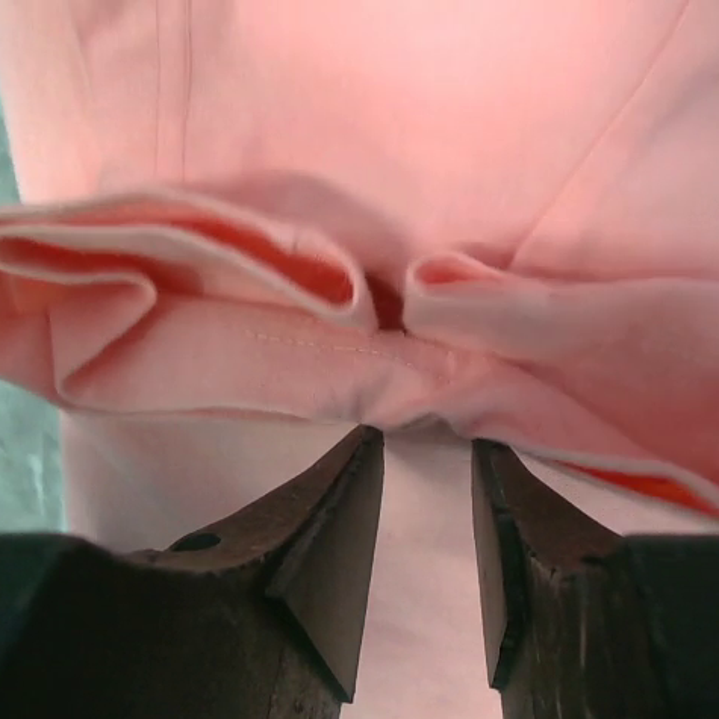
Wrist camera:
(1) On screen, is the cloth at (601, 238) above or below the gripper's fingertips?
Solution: Above
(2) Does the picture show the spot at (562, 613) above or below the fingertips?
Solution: Below
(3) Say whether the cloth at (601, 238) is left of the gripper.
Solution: No
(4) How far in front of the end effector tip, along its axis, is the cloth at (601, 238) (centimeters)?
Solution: Around 1.4 centimeters
